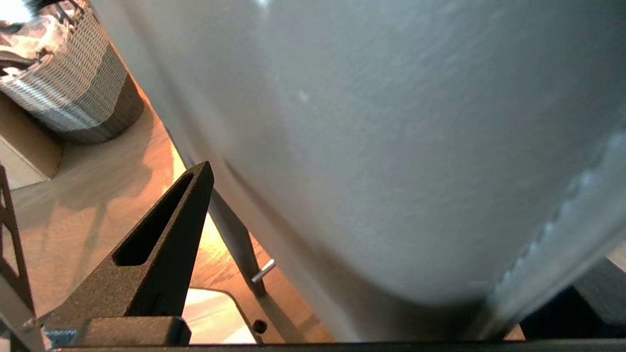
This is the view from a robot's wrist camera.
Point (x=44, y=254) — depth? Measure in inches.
35.4

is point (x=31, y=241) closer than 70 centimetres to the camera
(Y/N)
N.

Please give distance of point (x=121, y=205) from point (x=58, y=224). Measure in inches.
7.7

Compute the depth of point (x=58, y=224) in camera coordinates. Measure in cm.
97.0

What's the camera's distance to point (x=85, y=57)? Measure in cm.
103.5

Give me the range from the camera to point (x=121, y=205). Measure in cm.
99.3

